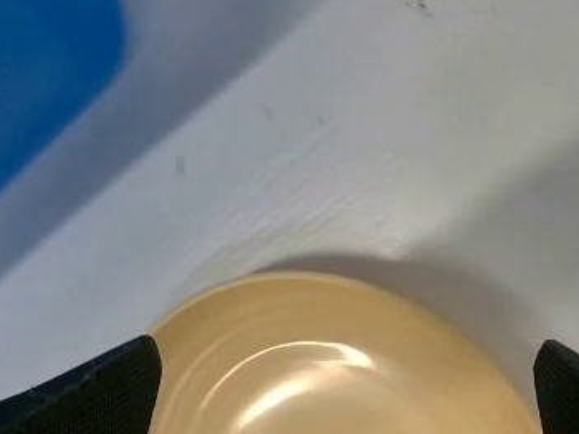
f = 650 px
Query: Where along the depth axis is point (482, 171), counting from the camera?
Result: 23.3 centimetres
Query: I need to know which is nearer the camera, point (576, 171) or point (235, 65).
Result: Point (576, 171)
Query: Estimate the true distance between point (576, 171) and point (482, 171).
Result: 3.3 centimetres
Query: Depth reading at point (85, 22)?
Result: 25.9 centimetres
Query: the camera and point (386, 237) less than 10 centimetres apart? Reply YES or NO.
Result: NO
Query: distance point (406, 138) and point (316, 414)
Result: 11.7 centimetres
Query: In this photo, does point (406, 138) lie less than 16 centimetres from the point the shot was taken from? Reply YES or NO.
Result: NO
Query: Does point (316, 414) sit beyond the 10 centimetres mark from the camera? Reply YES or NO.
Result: YES
